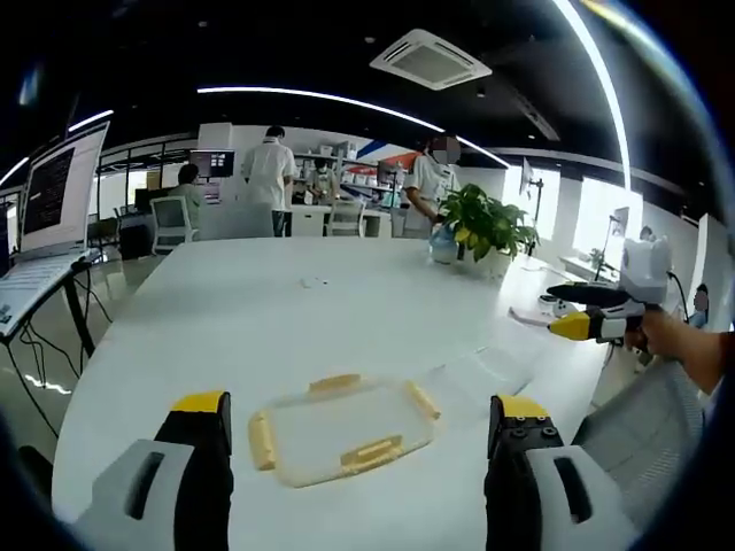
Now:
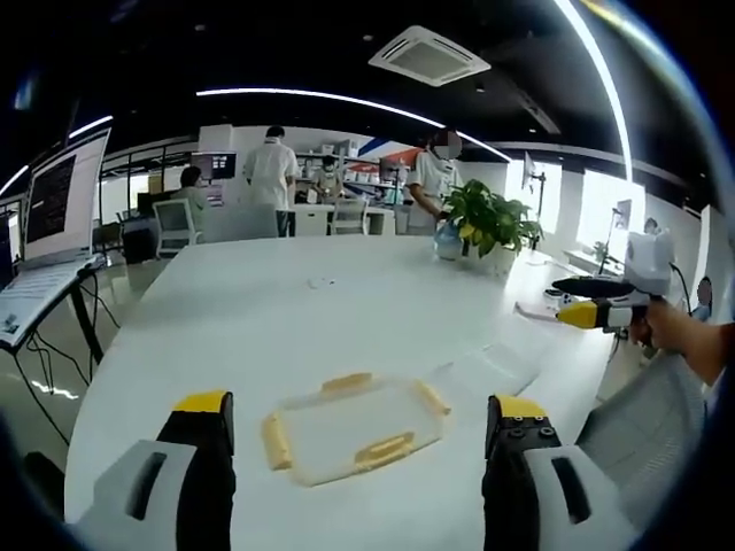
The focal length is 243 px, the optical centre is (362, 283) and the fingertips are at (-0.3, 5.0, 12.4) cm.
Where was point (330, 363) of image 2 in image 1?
[320, 363]
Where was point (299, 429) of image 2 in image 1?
[287, 429]
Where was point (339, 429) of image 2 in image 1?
[327, 431]
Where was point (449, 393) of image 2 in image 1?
[440, 396]
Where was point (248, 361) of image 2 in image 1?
[239, 358]
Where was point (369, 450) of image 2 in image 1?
[356, 453]
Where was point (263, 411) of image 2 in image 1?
[251, 410]
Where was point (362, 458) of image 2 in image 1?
[349, 461]
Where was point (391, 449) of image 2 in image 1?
[378, 452]
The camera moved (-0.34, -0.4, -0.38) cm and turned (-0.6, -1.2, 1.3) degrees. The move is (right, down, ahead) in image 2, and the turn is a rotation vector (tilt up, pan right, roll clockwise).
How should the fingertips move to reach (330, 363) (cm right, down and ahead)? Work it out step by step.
Same point in image 1: (320, 363)
Lens distortion: small
Without the rotation = (320, 363) rotated by (0.6, 1.2, -1.3) degrees = (327, 361)
Shift in x = 327 - 330 = -3 px, too small to triangulate
Estimated depth ≈ 32.2 cm
Right of the camera ≈ -4.5 cm
Down from the camera ≈ 11.0 cm
Offset = (right, down, depth) - fingertips = (-4.5, 11.0, 32.2) - (-0.3, 5.0, 12.4) = (-4.2, 6.0, 19.8) cm
Between the fingers? no
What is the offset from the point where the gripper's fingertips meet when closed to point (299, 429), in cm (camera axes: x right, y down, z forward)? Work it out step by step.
Same point in image 1: (287, 429)
Lens distortion: too large to triangulate
Estimated depth ≈ 21.4 cm
Right of the camera ≈ -6.6 cm
Down from the camera ≈ 15.2 cm
Offset = (right, down, depth) - fingertips = (-6.6, 15.2, 21.4) - (-0.3, 5.0, 12.4) = (-6.3, 10.2, 9.0) cm
Between the fingers? no
